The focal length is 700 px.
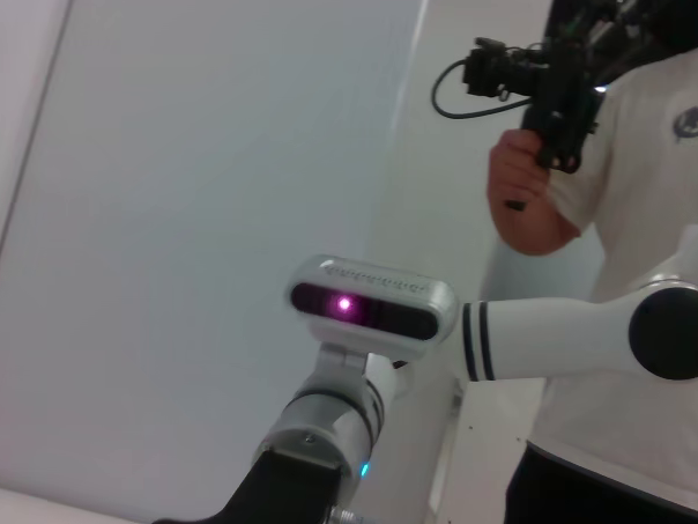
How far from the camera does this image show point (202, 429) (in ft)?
2.544

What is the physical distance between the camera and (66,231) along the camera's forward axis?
778 millimetres

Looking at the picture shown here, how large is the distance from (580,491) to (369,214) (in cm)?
42.4

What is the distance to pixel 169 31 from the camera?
78.8 centimetres

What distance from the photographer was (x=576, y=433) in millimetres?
866

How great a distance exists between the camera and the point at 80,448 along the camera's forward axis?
2.524ft

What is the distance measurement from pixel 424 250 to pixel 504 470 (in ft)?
1.821

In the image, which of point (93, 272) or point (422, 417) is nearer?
point (93, 272)

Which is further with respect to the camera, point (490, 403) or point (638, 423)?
point (490, 403)

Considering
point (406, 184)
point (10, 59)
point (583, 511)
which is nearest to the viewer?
point (10, 59)

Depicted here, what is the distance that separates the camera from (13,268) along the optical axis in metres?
0.775

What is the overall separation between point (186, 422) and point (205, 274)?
164 mm

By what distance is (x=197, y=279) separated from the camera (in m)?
0.780

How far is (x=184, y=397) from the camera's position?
0.775 m

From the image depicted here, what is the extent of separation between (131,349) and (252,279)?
154 mm

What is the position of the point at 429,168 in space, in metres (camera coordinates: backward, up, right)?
(-1.705, 0.227, 0.194)

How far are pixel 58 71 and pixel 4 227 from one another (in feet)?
0.601

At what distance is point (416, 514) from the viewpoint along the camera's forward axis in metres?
1.785

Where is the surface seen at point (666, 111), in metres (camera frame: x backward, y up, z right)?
(-0.964, 0.203, 0.427)

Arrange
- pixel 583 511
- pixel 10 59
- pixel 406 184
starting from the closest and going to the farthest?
pixel 10 59
pixel 583 511
pixel 406 184

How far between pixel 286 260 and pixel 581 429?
0.413m

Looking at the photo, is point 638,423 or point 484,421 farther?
point 484,421

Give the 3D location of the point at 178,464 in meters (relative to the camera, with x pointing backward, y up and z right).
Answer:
(-0.773, -0.222, -0.187)
